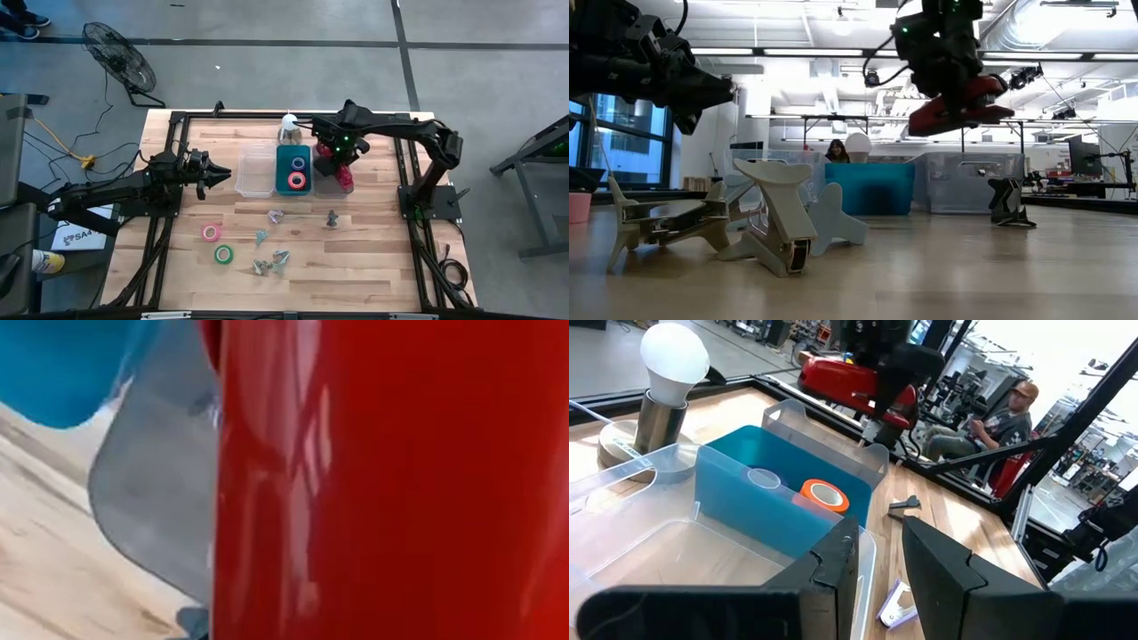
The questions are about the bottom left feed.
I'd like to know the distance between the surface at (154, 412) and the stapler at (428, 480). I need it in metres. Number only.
0.130

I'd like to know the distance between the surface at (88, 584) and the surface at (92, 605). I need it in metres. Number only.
0.014

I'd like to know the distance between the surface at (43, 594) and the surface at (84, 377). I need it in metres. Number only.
0.161

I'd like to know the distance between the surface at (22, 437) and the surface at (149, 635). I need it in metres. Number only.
0.118

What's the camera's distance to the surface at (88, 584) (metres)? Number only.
0.301

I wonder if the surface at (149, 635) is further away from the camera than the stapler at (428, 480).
yes

